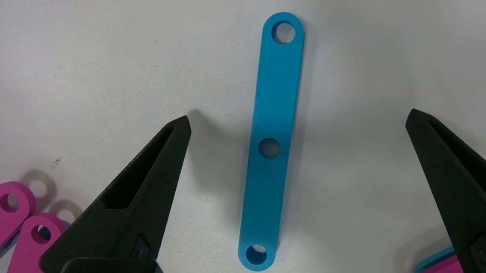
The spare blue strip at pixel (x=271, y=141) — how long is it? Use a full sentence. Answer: In real life, the spare blue strip at pixel (x=271, y=141) is about 11.8 cm long.
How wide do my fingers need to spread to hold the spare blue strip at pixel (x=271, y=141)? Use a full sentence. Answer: The span of the spare blue strip at pixel (x=271, y=141) from edge to edge is 1.8 cm.
